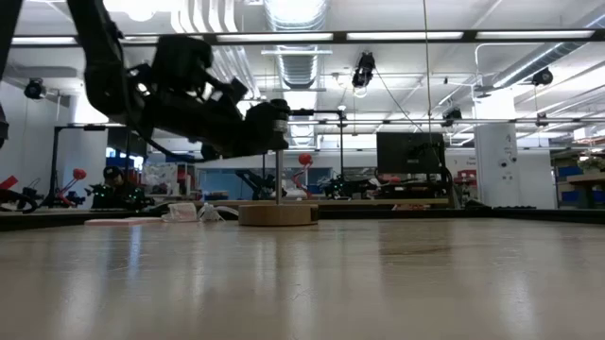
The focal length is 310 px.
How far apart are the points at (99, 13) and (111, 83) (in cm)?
10.7
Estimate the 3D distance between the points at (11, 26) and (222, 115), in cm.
29.6
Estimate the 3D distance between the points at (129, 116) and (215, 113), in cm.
11.0
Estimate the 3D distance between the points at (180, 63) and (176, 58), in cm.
0.9
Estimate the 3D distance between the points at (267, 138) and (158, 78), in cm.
17.5
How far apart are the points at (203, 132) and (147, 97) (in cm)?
10.9
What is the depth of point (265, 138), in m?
0.42
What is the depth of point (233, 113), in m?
0.46
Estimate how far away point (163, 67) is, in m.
0.42
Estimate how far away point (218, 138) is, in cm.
45.3
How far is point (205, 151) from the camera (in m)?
0.53
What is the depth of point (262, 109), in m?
0.42
